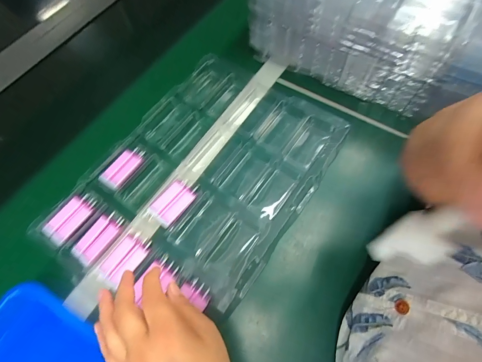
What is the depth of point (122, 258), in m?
0.356
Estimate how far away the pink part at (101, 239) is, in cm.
36.8
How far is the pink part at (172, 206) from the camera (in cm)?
38.5
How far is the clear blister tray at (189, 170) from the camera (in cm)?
40.8
